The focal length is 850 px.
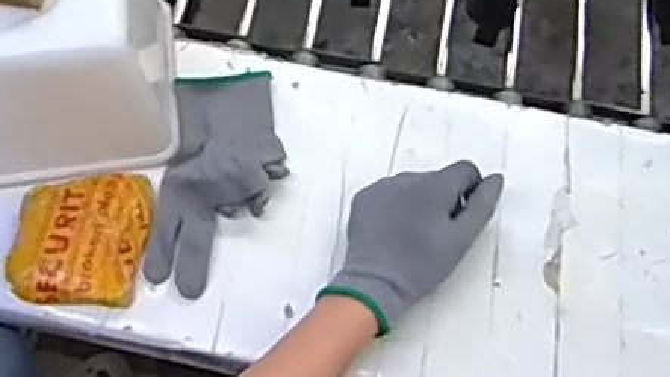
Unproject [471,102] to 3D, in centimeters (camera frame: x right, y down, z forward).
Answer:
(10.7, -6.8, 65.5)

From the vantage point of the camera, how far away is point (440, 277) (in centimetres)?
56.5

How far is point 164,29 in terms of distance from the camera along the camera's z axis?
0.663m

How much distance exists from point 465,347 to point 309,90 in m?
0.227

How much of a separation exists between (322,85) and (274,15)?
0.278 metres

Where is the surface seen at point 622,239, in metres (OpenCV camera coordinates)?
(0.210, 0.037, 0.614)

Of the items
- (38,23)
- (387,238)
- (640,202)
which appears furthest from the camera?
(640,202)

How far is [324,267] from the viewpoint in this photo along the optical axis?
2.000 ft

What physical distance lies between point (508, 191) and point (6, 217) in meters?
0.365

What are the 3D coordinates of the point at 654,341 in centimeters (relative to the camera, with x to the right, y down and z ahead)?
(22.1, 10.5, 58.4)

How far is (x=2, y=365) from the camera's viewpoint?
659 mm

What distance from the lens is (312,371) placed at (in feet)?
1.679

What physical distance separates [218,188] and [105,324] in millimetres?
120

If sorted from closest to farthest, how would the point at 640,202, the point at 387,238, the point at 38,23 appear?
1. the point at 38,23
2. the point at 387,238
3. the point at 640,202

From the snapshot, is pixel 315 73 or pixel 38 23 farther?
pixel 315 73

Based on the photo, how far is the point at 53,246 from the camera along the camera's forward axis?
0.595 metres

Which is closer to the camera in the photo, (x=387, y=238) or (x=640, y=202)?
(x=387, y=238)

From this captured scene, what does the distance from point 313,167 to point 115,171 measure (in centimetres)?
14.3

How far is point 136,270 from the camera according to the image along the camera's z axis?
1.974 feet

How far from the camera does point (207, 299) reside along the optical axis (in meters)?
0.601

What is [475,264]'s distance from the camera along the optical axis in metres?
0.606

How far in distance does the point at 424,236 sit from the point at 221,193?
0.492 ft
